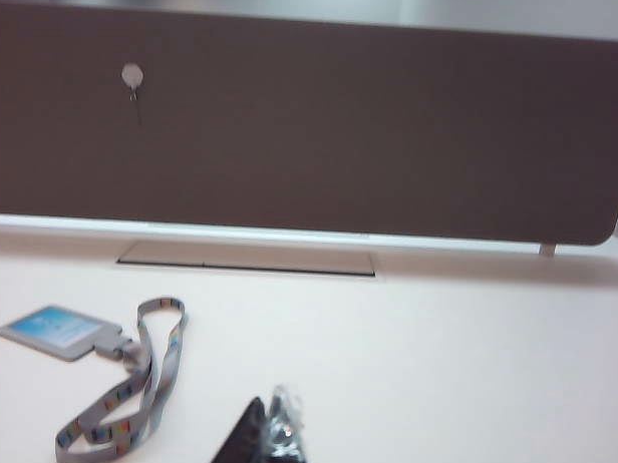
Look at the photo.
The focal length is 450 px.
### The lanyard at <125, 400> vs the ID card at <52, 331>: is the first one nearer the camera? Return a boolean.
true

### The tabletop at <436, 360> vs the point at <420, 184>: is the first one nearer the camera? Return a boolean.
true

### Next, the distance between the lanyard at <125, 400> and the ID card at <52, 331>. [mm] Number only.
146

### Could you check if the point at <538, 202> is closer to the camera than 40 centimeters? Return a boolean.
false

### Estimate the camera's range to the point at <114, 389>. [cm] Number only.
37.7

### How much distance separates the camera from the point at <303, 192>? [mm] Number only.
739

